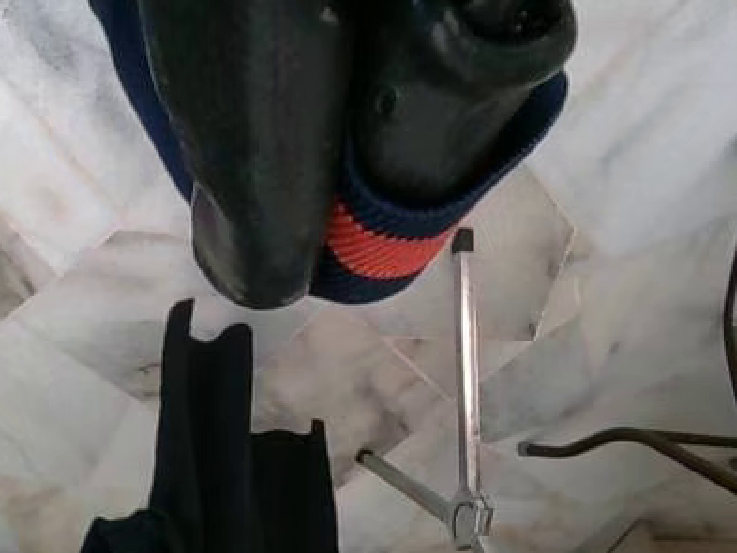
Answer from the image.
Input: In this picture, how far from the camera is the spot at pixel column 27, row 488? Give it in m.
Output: 1.190 metres
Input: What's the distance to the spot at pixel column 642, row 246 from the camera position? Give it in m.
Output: 1.093 metres
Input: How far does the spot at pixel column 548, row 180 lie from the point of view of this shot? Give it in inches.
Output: 39.2 inches
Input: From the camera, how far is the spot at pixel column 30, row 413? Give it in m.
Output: 1.088 metres
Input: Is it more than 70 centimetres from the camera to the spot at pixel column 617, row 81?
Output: yes
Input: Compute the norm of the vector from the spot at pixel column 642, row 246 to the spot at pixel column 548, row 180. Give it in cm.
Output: 19.7 centimetres
